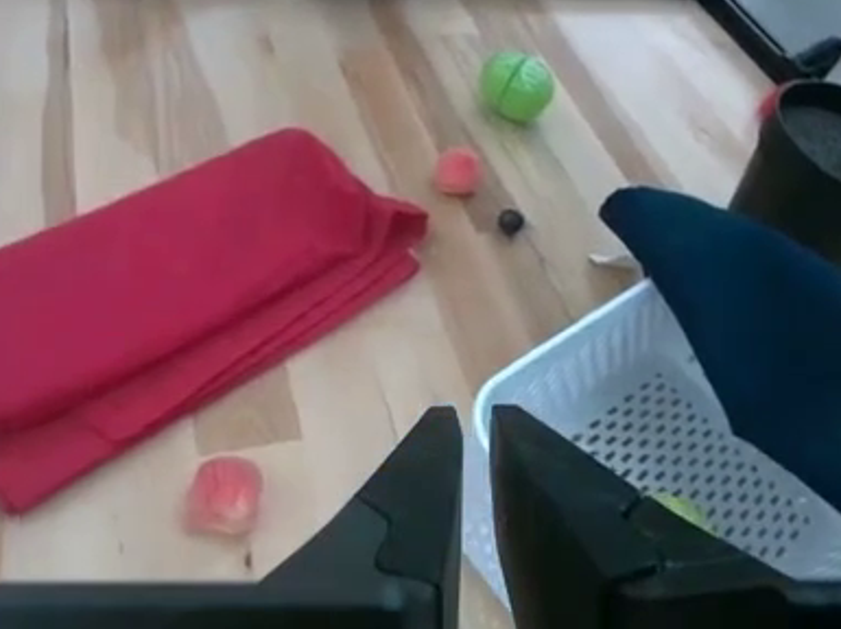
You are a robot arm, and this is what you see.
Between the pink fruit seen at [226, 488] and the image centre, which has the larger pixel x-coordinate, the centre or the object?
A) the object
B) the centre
B
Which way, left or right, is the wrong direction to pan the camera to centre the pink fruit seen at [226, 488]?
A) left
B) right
B
